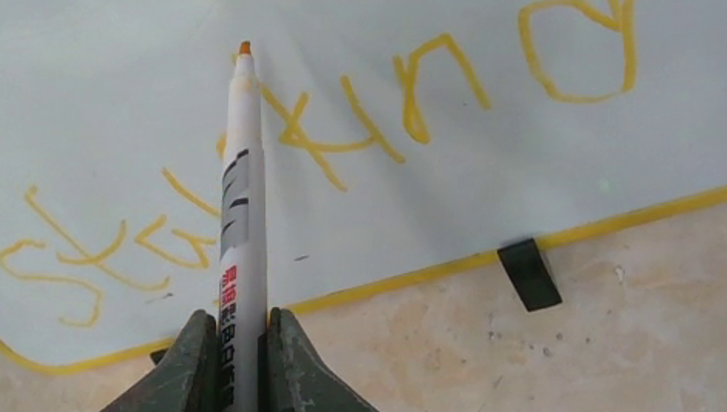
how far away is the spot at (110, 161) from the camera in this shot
Depth: 229 mm.

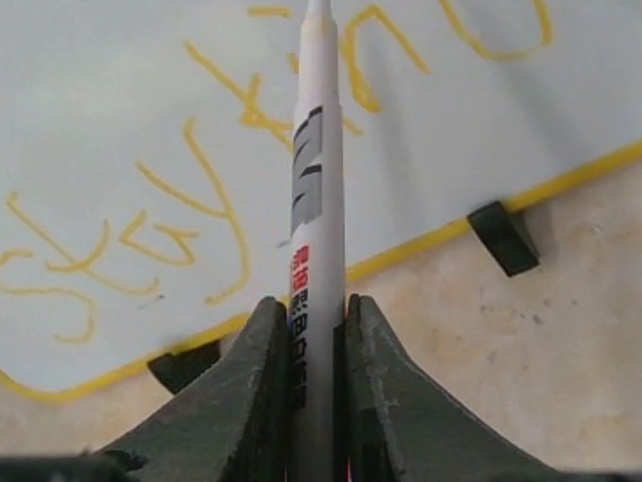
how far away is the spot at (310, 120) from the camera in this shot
Depth: 155 mm.

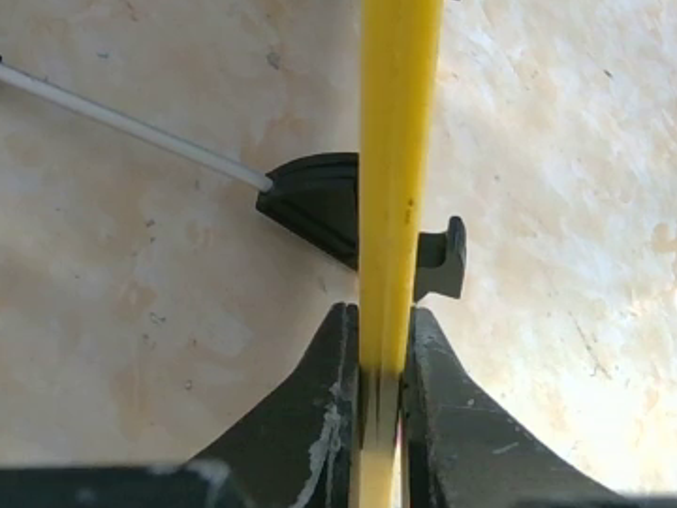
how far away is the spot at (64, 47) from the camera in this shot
Depth: 236 mm.

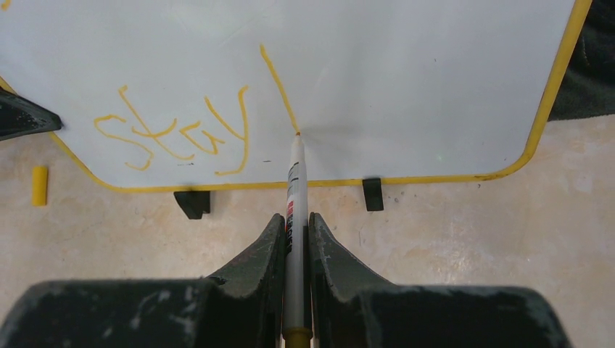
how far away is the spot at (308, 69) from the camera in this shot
Depth: 190 mm.

